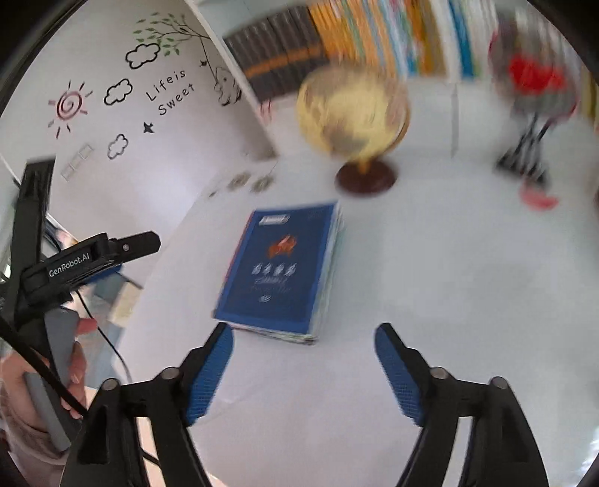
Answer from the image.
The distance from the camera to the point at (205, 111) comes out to 146 centimeters.
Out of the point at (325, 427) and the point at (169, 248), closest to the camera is the point at (325, 427).
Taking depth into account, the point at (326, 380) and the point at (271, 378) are 8 centimeters apart.
